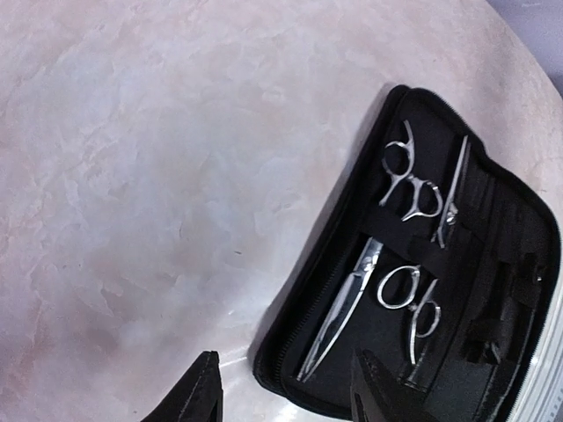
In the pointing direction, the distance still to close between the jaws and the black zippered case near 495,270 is 4 in.
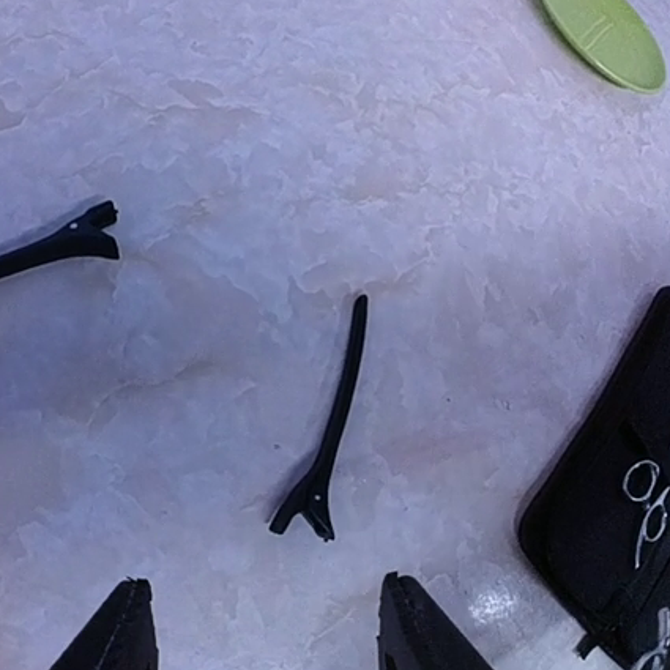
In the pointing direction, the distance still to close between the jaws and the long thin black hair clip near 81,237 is 6 in.
